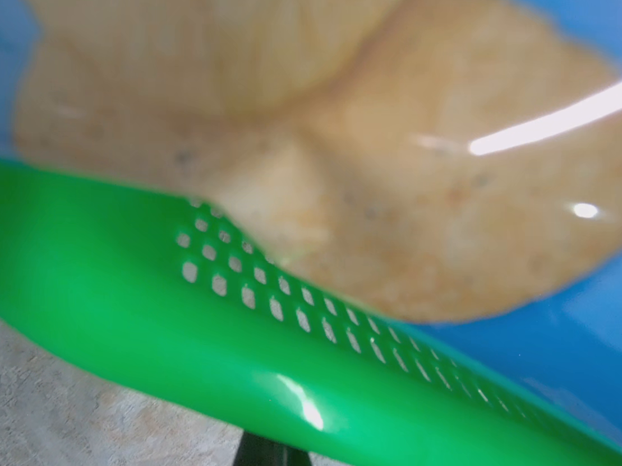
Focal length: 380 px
Question: Camera-to-pixel (191, 456) range, in millimeters? A rough figure will do. Format: JSON
Answer: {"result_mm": 182}

Question: Does pixel (96, 451) or pixel (254, 457) sit farther from the camera? Format: JSON
Answer: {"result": "pixel (96, 451)"}

Question: Range to pixel (193, 463), in millimeters? A rough figure will do. Format: JSON
Answer: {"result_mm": 184}

Question: how far away is pixel (171, 414) from the camera in this shot
Use millimeters. A rough figure will do. Format: JSON
Answer: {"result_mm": 174}

Question: What's the distance to pixel (166, 413) from the camera position, in millimeters? A rough figure will do. Format: JSON
Answer: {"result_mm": 173}

Question: Work out how far pixel (45, 372) is from the camera's viewpoint. Use millimeters. A rough figure will do. Format: JSON
Answer: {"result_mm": 155}

Question: Estimate, in the real 3D scene, the distance from pixel (191, 456) to pixel (45, 372). Use millimeters. A rough figure will do. Format: JSON
Answer: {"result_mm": 76}

Question: How far apart, point to point, are pixel (166, 413) and pixel (254, 457), in millimeters? A rough figure will do. Format: JSON
Answer: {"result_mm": 117}

